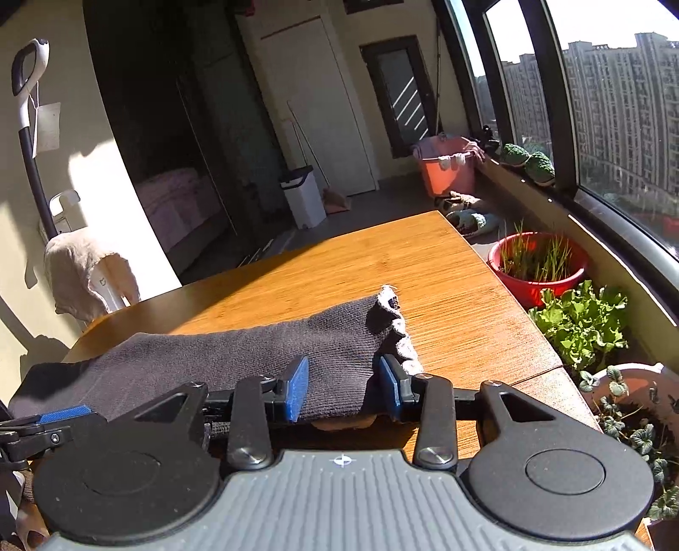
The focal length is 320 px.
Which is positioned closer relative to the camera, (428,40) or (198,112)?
(198,112)

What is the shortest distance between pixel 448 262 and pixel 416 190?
204.5cm

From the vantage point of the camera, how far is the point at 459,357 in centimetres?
17.9

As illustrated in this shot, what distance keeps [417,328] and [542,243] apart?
1.005 metres

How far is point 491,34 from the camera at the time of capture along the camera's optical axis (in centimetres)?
116.0

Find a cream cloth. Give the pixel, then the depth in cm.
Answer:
[85, 271], 43.6 cm

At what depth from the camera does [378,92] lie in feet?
6.874

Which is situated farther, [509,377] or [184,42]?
[184,42]

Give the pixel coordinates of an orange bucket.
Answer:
[445, 169]

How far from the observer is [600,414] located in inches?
16.44

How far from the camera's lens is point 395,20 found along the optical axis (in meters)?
1.730

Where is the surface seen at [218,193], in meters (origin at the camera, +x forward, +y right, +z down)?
(1.661, -0.707, -0.543)

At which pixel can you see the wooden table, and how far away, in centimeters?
(381,263), 30.2 centimeters

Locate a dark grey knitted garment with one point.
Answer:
[237, 356]

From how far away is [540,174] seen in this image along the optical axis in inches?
43.46

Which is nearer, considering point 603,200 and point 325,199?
point 603,200

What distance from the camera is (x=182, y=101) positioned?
4.511 feet

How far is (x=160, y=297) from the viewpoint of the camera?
41.7cm

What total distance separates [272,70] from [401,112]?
3.521 feet

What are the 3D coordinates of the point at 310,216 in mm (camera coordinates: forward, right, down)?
(2097, -220, -486)

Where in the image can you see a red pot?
(537,267)

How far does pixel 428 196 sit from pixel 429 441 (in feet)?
6.871
